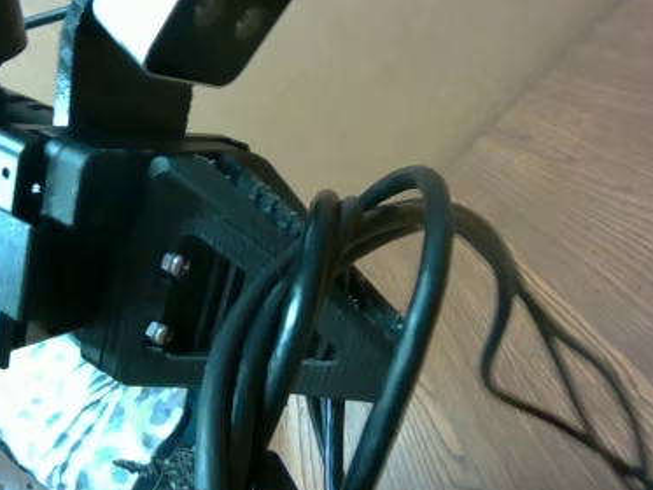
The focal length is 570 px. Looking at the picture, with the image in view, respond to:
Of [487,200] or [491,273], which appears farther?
[487,200]

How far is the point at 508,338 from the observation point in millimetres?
604

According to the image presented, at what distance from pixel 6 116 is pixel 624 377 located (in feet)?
1.610

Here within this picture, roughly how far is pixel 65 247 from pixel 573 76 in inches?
32.83

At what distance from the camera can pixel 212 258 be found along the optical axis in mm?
148

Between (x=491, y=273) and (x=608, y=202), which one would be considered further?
(x=491, y=273)

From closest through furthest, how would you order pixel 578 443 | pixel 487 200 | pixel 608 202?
pixel 578 443 → pixel 608 202 → pixel 487 200

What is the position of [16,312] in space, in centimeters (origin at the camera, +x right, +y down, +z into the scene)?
(-7.9, 1.7, 13.4)

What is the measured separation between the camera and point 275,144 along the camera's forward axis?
2.892 ft

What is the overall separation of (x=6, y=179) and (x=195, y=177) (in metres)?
0.045

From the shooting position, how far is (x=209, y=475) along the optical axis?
0.229ft

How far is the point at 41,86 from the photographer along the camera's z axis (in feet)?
2.499

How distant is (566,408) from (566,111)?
0.438m

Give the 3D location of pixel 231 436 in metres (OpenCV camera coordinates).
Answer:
(-0.013, 0.026, 0.074)

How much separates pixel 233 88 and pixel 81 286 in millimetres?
733

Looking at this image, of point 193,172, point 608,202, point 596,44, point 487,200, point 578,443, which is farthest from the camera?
point 596,44

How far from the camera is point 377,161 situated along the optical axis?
924 mm

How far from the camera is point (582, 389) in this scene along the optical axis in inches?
20.06

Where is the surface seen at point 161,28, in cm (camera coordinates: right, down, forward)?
(-4.0, -5.2, 13.4)

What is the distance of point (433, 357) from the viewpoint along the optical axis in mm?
660

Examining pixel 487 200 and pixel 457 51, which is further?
pixel 457 51

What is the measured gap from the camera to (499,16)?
859 millimetres
